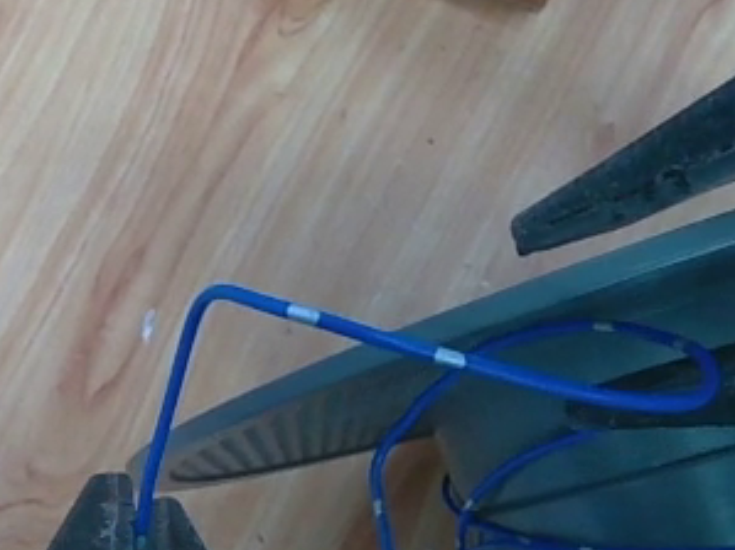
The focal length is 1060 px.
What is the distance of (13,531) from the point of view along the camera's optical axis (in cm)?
28.9

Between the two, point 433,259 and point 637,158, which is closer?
point 637,158

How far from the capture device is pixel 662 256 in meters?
0.141

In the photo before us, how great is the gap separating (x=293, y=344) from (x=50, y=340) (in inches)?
2.83

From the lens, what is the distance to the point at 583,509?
0.571 ft

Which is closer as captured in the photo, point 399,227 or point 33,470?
point 33,470

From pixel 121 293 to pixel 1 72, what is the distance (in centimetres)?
8.1

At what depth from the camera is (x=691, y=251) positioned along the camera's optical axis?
5.50 inches

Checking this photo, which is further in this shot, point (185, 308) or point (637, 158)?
point (185, 308)

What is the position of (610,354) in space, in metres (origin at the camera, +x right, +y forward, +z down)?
(0.034, 0.162, 0.012)

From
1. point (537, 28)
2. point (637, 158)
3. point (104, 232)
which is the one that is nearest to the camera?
point (637, 158)

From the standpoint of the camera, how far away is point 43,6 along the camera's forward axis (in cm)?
33.0

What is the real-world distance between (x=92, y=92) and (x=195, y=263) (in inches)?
2.52

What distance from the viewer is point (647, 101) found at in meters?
0.340

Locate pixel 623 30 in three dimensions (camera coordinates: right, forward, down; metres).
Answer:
(0.073, 0.345, -0.071)

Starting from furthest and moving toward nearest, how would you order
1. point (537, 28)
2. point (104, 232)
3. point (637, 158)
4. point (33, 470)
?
1. point (537, 28)
2. point (104, 232)
3. point (33, 470)
4. point (637, 158)

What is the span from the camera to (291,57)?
0.333 metres

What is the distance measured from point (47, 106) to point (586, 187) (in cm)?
23.2

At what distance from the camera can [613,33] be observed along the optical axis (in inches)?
13.57

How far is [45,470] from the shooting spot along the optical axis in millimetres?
295

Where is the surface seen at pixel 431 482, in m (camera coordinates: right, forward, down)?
(0.017, 0.305, 0.059)

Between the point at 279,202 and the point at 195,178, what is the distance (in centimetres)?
2.6

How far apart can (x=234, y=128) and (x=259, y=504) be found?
113mm
